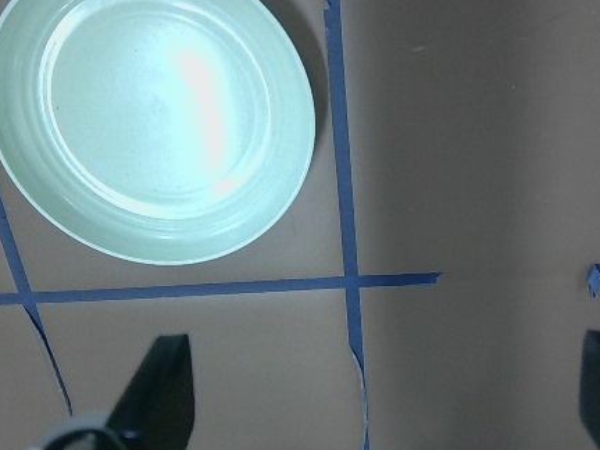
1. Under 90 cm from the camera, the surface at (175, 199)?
yes
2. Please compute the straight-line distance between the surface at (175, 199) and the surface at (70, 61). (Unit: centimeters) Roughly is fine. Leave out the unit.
11
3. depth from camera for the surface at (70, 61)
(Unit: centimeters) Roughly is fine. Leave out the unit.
39
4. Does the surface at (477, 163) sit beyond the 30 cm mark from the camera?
yes
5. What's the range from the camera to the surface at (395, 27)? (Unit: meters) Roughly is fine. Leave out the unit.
0.37
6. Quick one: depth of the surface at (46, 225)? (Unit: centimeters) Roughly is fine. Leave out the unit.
45
